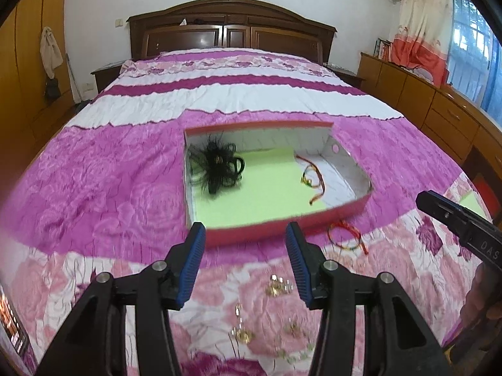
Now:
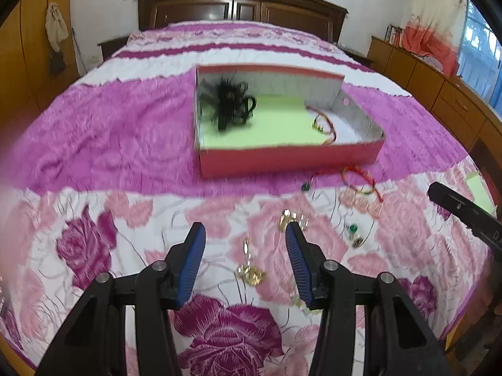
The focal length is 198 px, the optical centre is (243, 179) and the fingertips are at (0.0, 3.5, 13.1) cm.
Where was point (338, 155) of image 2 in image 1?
[324, 217]
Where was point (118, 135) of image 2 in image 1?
[114, 200]
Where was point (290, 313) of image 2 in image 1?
[276, 363]
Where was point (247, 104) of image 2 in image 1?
[236, 165]
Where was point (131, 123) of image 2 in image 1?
[125, 188]
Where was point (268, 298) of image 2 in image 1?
[257, 353]
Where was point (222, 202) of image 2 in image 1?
[216, 273]
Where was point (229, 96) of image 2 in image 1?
[217, 161]
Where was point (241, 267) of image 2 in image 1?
[234, 329]
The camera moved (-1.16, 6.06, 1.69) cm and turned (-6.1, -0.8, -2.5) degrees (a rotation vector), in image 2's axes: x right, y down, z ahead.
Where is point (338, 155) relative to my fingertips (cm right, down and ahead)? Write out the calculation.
In image 1: (324, 217)
Lens distortion: too large to triangulate
Estimated depth ≈ 23.2 cm
Right of the camera ≈ 12.1 cm
Down from the camera ≈ -3.1 cm
Offset = (right, down, depth) - fingertips = (12.1, -3.1, 23.2) - (0.0, 3.5, 13.1) = (12.1, -6.6, 10.1) cm
Between the fingers? no
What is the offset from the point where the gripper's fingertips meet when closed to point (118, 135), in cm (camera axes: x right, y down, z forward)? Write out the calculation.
In image 1: (114, 200)
Lens distortion: too large to triangulate
Estimated depth ≈ 24.8 cm
Right of the camera ≈ -18.7 cm
Down from the camera ≈ -6.5 cm
Offset = (right, down, depth) - fingertips = (-18.7, -6.5, 24.8) - (0.0, 3.5, 13.1) = (-18.7, -10.0, 11.7) cm
Between the fingers? no
